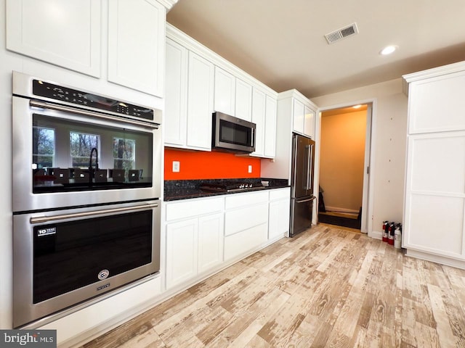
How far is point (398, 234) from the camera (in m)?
3.00
